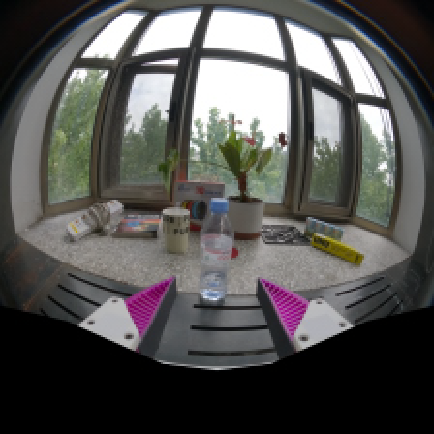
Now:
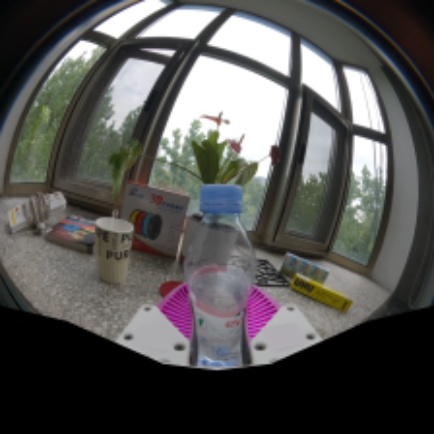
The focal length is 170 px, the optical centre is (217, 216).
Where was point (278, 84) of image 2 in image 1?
[277, 70]
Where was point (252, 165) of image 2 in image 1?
[267, 151]
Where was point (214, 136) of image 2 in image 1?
[233, 135]
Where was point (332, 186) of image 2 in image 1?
[346, 156]
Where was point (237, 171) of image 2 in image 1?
[256, 158]
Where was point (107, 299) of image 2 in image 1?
[176, 262]
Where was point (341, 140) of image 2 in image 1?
[347, 110]
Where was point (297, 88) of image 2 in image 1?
[295, 70]
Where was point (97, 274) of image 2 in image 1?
[166, 248]
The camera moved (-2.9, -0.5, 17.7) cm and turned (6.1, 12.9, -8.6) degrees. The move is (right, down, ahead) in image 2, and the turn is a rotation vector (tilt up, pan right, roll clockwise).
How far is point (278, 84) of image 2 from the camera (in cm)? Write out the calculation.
Same point in image 1: (277, 70)
Lens distortion: too large to triangulate
Depth ~ 79.9 cm
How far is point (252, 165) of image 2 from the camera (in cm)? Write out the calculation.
Same point in image 1: (267, 151)
Lens distortion: too large to triangulate
Depth ~ 56.2 cm
